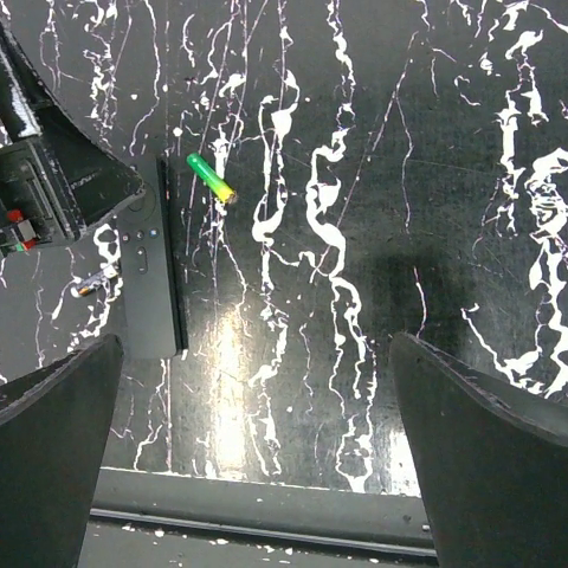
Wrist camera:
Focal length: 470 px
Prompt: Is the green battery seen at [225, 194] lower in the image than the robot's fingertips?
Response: No.

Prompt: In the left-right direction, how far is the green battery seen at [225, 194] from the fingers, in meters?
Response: Probably 0.024 meters to the left.

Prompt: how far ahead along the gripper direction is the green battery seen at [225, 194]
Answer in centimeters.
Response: 18.0 centimeters ahead.

